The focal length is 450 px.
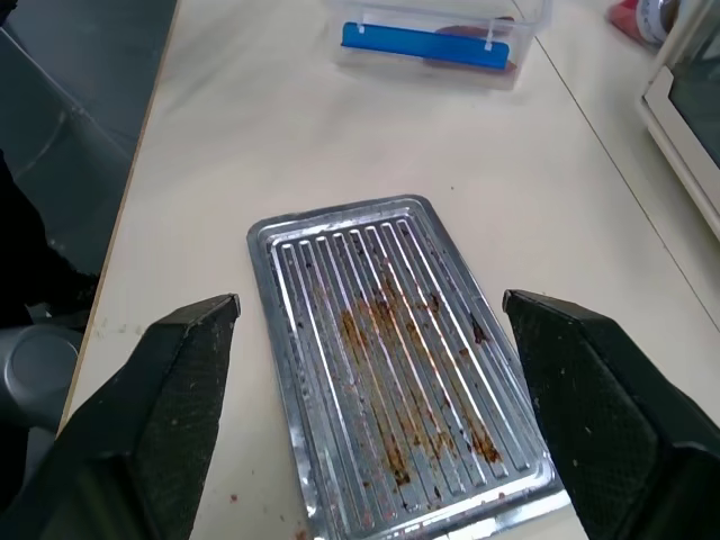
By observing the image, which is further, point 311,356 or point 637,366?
point 311,356

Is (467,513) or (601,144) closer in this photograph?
(467,513)

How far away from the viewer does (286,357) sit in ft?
0.857

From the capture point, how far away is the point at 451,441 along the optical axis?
0.240 metres

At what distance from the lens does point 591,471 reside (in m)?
0.068

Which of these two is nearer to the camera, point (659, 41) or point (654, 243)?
point (654, 243)

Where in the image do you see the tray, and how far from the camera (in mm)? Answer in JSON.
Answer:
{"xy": [394, 350], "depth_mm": 270}

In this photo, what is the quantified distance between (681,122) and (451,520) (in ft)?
1.040

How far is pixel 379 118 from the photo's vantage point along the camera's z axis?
0.402m

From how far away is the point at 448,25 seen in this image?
38.9 cm

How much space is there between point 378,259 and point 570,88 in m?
0.279

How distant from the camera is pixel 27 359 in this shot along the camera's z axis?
37.4cm

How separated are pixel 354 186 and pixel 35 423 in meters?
0.339

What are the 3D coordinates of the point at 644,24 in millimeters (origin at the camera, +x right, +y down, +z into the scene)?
(284, -240, 429)

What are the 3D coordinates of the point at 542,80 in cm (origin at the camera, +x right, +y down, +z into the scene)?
(18.5, -18.5, 43.1)

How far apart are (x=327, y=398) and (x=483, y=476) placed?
92mm

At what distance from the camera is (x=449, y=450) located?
0.777 ft

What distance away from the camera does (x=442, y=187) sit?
352mm
